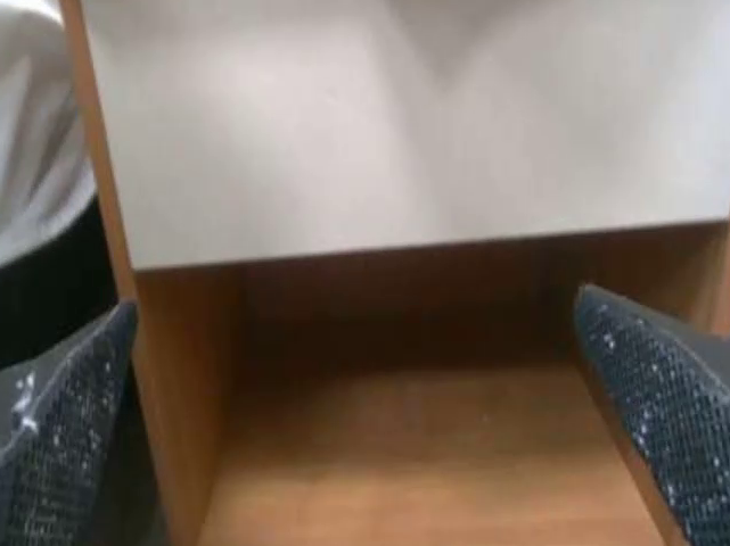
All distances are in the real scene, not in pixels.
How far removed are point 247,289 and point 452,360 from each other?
250mm

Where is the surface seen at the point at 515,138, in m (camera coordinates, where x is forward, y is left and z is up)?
(0.326, -0.085, 0.058)

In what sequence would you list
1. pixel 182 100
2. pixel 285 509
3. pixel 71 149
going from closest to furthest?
pixel 182 100, pixel 71 149, pixel 285 509

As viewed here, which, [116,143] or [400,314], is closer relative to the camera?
[116,143]

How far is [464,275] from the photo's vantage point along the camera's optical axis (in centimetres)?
67.4

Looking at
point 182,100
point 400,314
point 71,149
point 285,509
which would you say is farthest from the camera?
point 400,314

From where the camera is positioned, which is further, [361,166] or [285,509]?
[285,509]

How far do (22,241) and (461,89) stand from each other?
0.276 m

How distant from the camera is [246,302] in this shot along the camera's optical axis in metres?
0.669

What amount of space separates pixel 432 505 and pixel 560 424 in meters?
0.147

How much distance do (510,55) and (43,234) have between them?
302 mm

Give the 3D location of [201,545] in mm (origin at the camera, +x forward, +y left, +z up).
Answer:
(460, 140, -174)

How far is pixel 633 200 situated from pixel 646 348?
0.258 meters

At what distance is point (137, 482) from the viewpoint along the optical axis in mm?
585

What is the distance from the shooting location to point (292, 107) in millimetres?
315

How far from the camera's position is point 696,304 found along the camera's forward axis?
39.4 cm

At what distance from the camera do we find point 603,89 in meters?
0.318

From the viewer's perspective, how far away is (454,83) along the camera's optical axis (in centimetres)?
31.4

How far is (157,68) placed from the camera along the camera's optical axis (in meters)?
0.303

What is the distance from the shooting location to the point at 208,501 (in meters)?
0.491

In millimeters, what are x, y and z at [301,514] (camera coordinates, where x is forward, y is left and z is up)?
(481, 57, -159)

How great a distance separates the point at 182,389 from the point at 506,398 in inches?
12.61

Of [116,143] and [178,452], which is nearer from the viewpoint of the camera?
[116,143]
